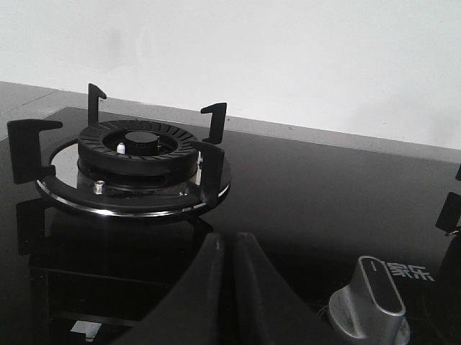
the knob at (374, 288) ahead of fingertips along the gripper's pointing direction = 48 mm
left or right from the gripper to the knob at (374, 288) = right
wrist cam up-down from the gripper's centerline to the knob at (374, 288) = 53 mm down
